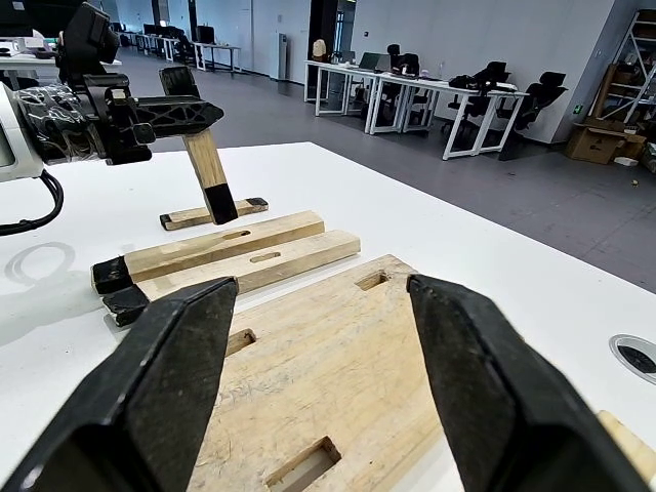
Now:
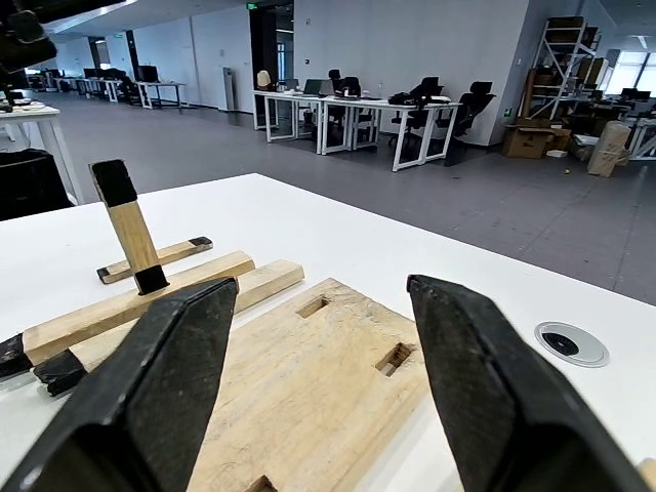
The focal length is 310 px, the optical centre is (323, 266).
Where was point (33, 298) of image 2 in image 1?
[98, 235]
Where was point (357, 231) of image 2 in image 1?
[414, 212]
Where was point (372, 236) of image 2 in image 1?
[430, 219]
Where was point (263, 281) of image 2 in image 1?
[320, 248]
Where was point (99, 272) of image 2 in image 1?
[162, 217]
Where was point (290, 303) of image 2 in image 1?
[349, 274]
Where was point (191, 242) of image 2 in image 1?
[248, 201]
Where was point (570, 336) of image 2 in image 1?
[647, 353]
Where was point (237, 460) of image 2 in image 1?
[299, 417]
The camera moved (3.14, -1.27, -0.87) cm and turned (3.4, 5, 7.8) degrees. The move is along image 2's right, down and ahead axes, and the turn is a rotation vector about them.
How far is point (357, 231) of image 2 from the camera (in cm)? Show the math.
Match in image 1: (414, 212)
Lens distortion: small
With the camera's turn undone = (414, 212) rotated by (-3.4, -5, -7.8) degrees = (378, 222)
Shift in x = 378 - 357 = 21 px
Pixels from centre = 378 - 323 = 55 px
Depth = (focal length * move right - pixels from centre * move ahead) / shift = (310 * 3.14 - 55 * (-0.87)) / 21 = (973.4 - (-47.85)) / 21 = 1021.25 / 21 = 48.6 cm
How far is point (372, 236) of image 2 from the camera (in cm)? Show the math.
Match in image 1: (430, 219)
Lens distortion: small
With the camera's turn undone = (430, 219) rotated by (-3.4, -5, -7.8) degrees = (394, 227)
Shift in x = 394 - 372 = 22 px
Pixels from centre = 394 - 323 = 71 px
Depth = (focal length * move right - pixels from centre * move ahead) / shift = (310 * 3.14 - 71 * (-0.87)) / 22 = (973.4 - (-61.77)) / 22 = 1035.17 / 22 = 47.1 cm
